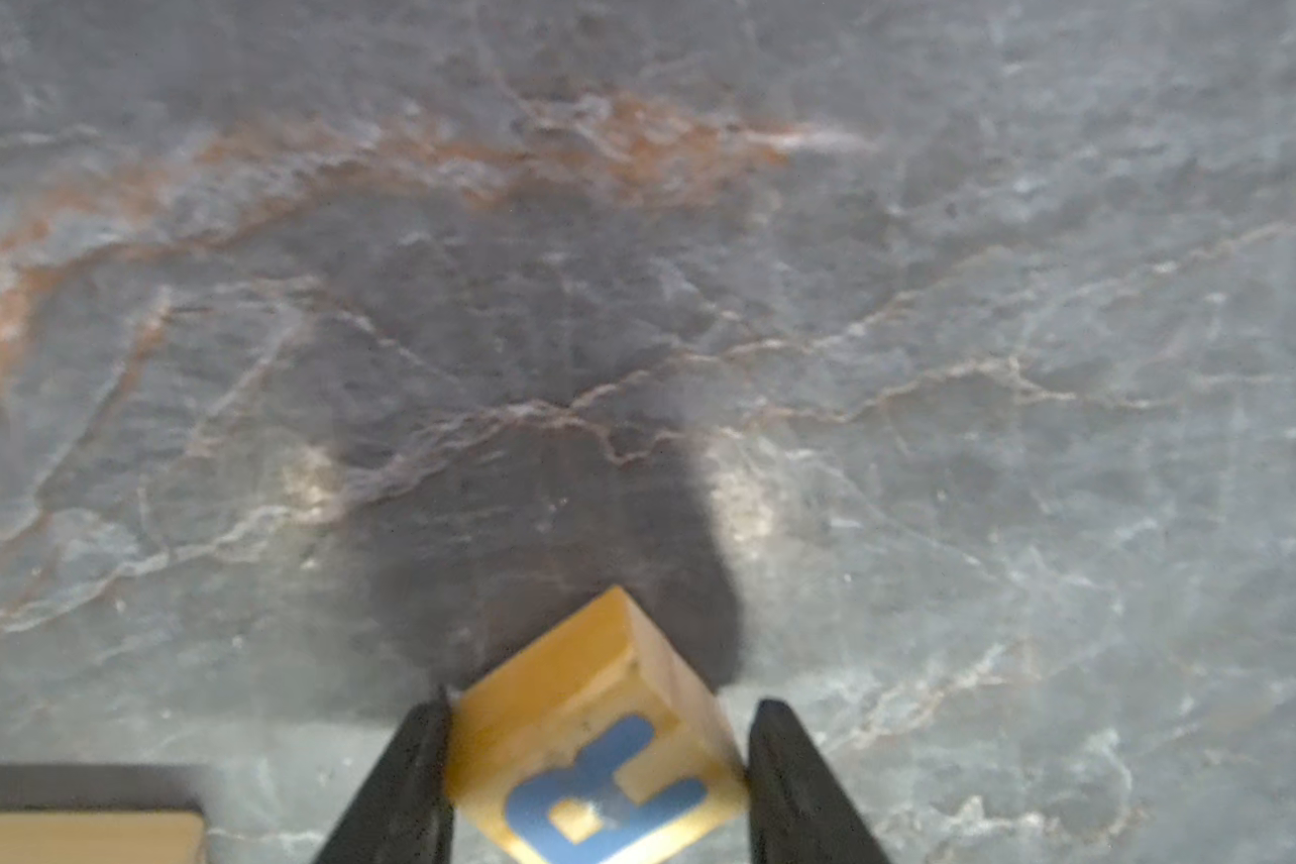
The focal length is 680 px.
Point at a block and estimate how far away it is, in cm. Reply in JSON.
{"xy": [589, 760], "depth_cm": 8.6}
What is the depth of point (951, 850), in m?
0.12
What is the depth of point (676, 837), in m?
0.09
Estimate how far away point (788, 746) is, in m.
0.08
